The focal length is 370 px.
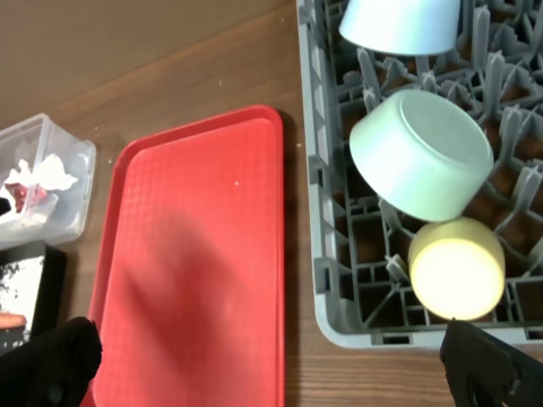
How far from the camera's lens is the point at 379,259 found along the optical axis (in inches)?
14.56

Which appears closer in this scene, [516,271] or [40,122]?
[516,271]

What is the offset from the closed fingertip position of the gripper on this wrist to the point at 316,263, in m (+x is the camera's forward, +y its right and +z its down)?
(0.207, 0.037, 0.015)

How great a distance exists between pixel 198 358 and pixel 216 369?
28mm

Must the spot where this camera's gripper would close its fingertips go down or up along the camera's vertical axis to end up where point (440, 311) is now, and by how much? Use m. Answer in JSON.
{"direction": "down", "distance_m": 0.039}

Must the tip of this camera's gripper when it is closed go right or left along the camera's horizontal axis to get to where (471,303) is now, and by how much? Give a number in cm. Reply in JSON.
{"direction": "right", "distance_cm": 13.3}

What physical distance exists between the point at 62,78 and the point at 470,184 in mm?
736

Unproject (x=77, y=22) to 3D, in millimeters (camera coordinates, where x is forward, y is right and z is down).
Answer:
(583, -312, -292)

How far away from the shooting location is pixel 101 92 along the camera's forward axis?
28.03 inches

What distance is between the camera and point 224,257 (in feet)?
1.50

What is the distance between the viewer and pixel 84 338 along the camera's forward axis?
0.290 feet

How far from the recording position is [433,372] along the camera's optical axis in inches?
12.75

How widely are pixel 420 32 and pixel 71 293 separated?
583 mm

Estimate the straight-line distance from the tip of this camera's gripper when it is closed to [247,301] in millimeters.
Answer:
339

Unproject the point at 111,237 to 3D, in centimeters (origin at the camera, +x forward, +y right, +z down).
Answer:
(55.2, -24.2, 5.2)

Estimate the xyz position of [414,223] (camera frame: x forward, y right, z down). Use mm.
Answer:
(365, 142, 20)

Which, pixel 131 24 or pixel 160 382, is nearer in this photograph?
pixel 160 382

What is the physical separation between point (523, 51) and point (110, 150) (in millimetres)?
602

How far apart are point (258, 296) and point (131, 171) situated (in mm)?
312

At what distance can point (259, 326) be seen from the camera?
0.41m

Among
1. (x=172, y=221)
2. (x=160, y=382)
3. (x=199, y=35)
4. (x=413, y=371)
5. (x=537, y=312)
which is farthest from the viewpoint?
(x=199, y=35)

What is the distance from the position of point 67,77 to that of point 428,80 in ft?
2.19

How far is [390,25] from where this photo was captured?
0.34 meters

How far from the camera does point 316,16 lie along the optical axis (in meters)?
0.43

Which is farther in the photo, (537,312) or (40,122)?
(40,122)

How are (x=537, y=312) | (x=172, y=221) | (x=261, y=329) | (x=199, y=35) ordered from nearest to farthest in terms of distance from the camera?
1. (x=537, y=312)
2. (x=261, y=329)
3. (x=172, y=221)
4. (x=199, y=35)

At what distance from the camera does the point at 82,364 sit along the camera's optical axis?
0.09 metres
